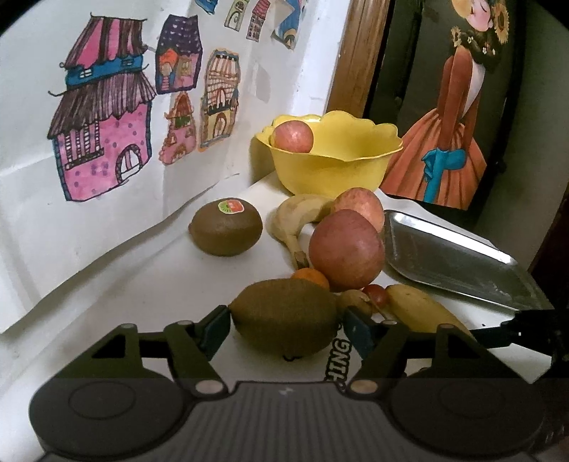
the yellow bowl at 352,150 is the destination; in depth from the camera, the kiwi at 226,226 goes farther
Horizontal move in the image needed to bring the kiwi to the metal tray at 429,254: right.
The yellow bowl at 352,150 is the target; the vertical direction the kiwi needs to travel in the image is up.
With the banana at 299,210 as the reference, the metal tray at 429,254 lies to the right in the picture.
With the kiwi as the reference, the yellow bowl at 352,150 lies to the right in the picture.
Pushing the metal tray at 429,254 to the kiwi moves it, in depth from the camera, closer
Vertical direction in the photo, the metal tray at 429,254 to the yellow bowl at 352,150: up.
